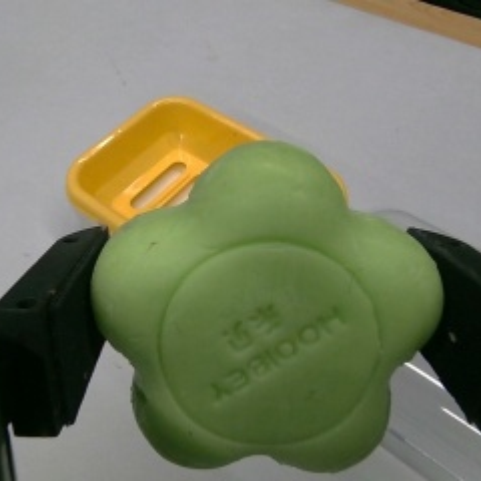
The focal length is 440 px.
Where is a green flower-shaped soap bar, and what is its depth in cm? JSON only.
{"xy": [267, 295], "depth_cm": 6.7}
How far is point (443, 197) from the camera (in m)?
0.251
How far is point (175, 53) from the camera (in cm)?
34.1
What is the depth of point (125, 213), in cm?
24.1
